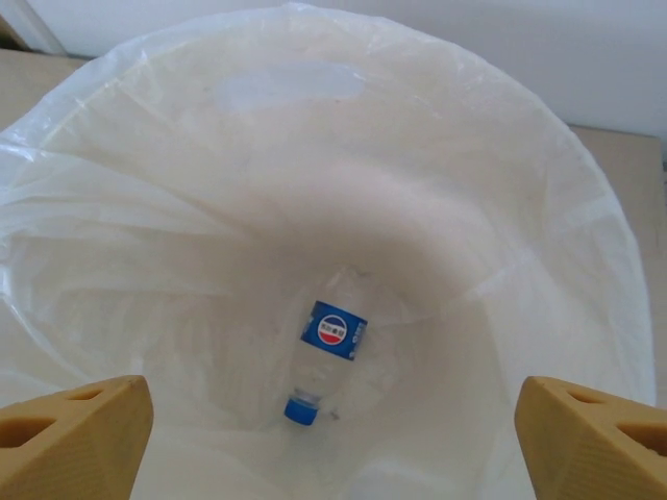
In a y-up frame laid over the photo, is the y component of the offset vector from the blue cap at (299, 411) toward the blue-labelled bottle at (331, 333) positive or negative?

Positive

If the robot must leave behind whichever item appears nearer the bottom of the photo, which of the blue cap at (299, 411) or the blue-labelled bottle at (331, 333) does it take?

The blue-labelled bottle

